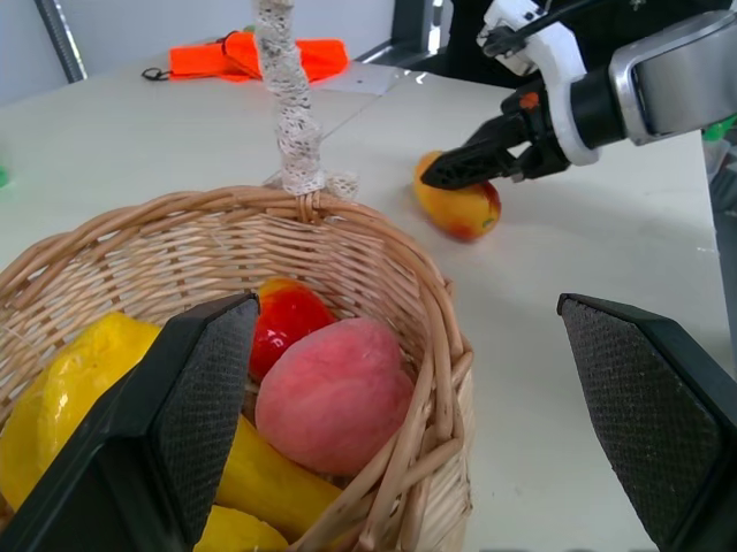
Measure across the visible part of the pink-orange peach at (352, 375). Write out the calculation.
True size ≈ 6.6 cm
Edges: (286, 456), (391, 330)
Size in pixels = √((391 − 286)² + (456 − 330)²) = 164 px
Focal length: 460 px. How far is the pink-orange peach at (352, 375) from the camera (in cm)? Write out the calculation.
Distance = focal length × true size ÷ size in pixels = 460 × 6.6 ÷ 164 = 18.5 cm
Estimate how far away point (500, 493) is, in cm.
21.2
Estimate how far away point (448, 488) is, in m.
0.128
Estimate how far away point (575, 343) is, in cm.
9.7
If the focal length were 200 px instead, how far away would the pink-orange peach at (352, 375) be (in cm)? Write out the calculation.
Distance = focal length × true size ÷ size in pixels = 200 × 6.6 ÷ 164 = 8.0 cm
